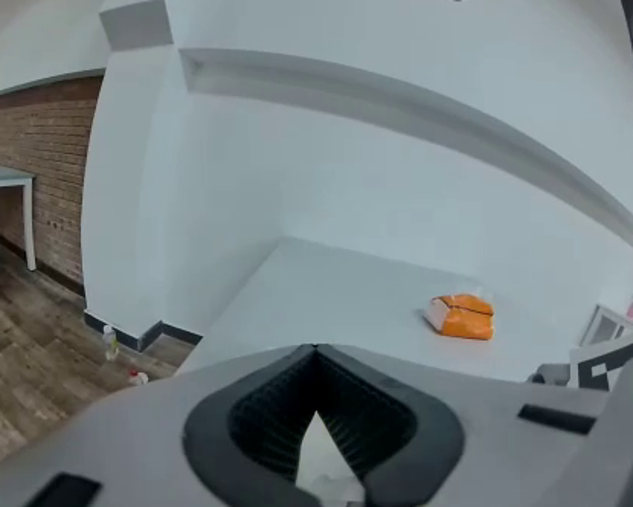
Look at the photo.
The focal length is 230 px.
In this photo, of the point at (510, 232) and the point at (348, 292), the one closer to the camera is the point at (348, 292).
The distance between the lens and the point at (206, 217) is 1020 millimetres.
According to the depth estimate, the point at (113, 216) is 831 millimetres from the camera.
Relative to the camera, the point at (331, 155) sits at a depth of 938 millimetres.
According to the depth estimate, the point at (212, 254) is 1065 millimetres from the camera.
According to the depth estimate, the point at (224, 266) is 1079 millimetres from the camera.
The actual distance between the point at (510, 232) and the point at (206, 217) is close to 1547 millimetres.
